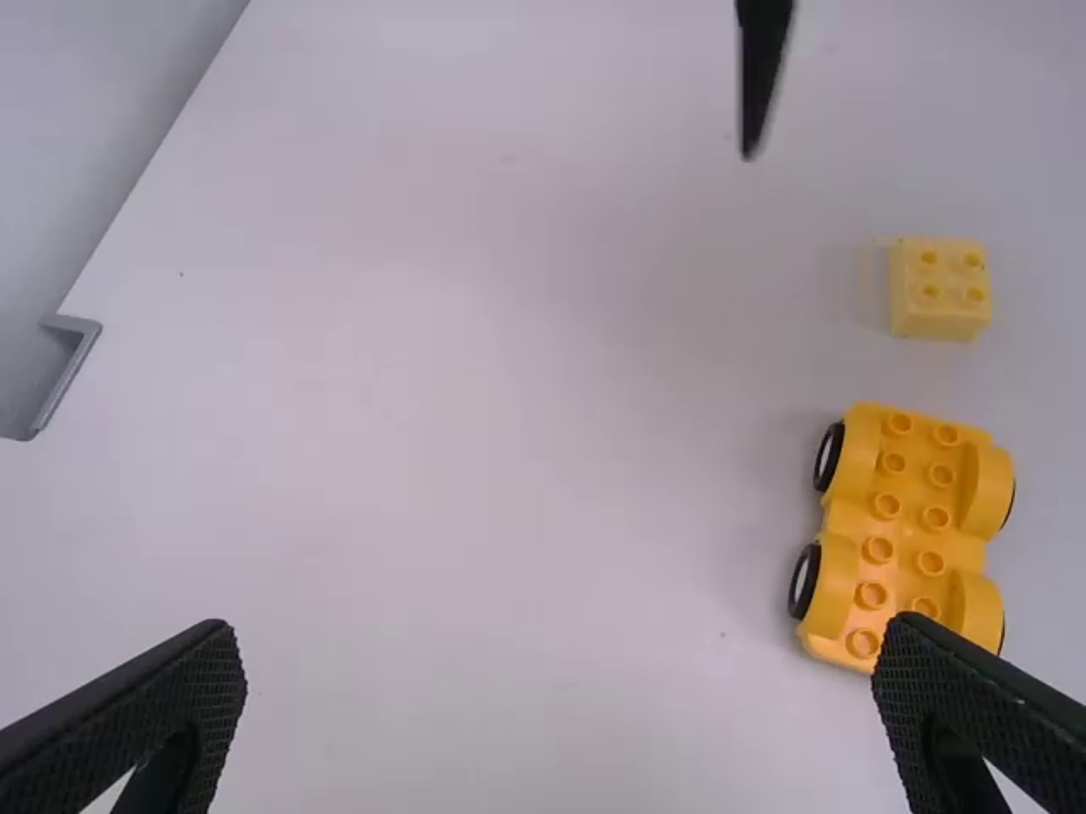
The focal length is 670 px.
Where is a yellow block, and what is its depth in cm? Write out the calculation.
Location: (940, 292)
Endpoints: (939, 238), (939, 340)
Size in the image = 340 - 238 = 102 px
True size ~ 4.3 cm
Depth = focal length * true size / size in the image = 670 * 4.3 / 102 = 28.2 cm
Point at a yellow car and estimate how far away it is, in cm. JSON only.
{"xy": [898, 524], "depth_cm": 22.9}
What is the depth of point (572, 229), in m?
0.32
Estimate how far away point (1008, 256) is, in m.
0.29
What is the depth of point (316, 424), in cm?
29.4
